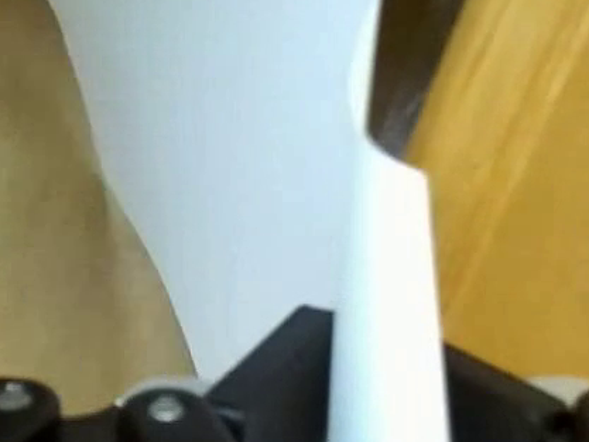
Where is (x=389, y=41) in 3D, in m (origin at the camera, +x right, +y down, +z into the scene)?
(0.033, -0.065, 0.382)

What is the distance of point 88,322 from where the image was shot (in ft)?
1.34

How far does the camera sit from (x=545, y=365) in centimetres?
26.6

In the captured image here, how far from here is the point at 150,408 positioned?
12.2 cm

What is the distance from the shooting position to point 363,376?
0.458 ft

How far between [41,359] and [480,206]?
234 mm

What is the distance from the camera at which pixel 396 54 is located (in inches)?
15.18

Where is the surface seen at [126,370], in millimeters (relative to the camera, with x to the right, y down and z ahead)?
(-70, 62, 424)

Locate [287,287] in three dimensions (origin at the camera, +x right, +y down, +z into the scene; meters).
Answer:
(-0.002, 0.013, 0.210)

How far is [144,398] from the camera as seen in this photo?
12.5 centimetres

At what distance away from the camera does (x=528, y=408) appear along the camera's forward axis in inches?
5.11

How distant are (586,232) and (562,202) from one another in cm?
1.2

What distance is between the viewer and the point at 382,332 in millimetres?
150

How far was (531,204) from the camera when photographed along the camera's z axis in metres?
0.24
